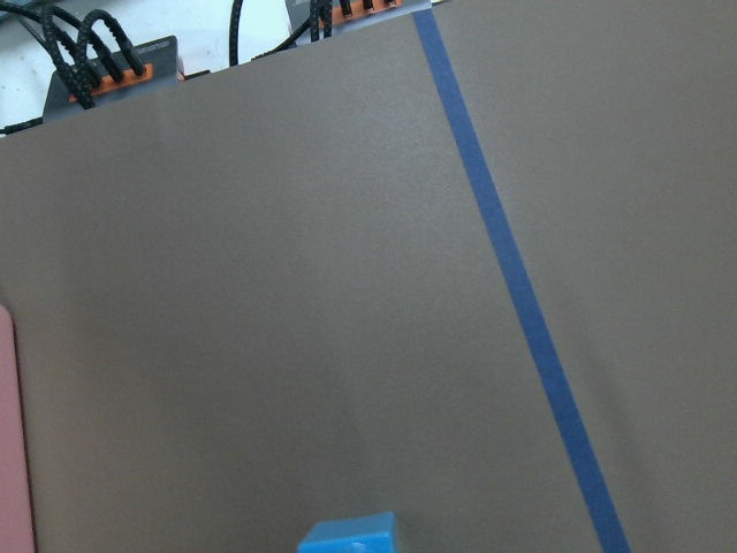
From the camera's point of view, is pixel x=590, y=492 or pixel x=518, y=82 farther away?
pixel x=518, y=82
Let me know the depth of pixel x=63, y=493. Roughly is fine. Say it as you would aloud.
twenty-two centimetres
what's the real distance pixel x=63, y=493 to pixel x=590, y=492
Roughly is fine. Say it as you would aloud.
twenty-one centimetres
